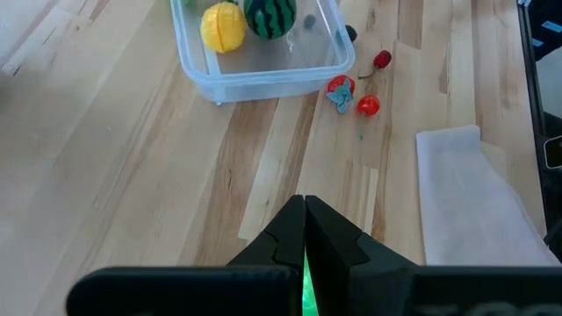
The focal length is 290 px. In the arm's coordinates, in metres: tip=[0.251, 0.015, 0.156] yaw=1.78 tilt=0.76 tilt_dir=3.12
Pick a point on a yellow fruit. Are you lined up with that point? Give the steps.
Yellow fruit: pixel (223, 22)
Spot straight below the gripper: (257, 249)
Gap right in the image ≈ -0.048 m
Gap up in the image ≈ 0.230 m
Image right, in the arm's axes = (cos(yaw), sin(yaw)) = (cos(1.78), sin(1.78)) = (-0.208, 0.978)
Image up, in the arm's axes = (-sin(yaw), cos(yaw)) = (-0.978, -0.208)
Move = gap right × image right + gap up × image up = -0.048 × (-0.208, 0.978) + 0.230 × (-0.978, -0.208) = (-0.215, -0.095) m
Goal = tip + move = (0.251, 0.015) + (-0.215, -0.095) = (0.036, -0.080) m
Distance to move = √((-0.215)² + (-0.095)²) = 0.235 m
Lined up (within 0.02 m)? 0.235 ≥ 0.02, so no
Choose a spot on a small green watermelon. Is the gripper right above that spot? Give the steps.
Small green watermelon: pixel (270, 14)
Spot straight below the gripper: (257, 249)
Gap right in the image ≈ -0.001 m
Gap up in the image ≈ 0.228 m
Image right, in the arm's axes = (cos(yaw), sin(yaw)) = (cos(1.78), sin(1.78)) = (-0.208, 0.978)
Image up, in the arm's axes = (-sin(yaw), cos(yaw)) = (-0.978, -0.208)
Move = gap right × image right + gap up × image up = -0.001 × (-0.208, 0.978) + 0.228 × (-0.978, -0.208) = (-0.223, -0.048) m
Goal = tip + move = (0.251, 0.015) + (-0.223, -0.048) = (0.028, -0.033) m
Distance to move = √((-0.223)² + (-0.048)²) = 0.228 m
Lined up (within 0.02 m)? 0.228 ≥ 0.02, so no
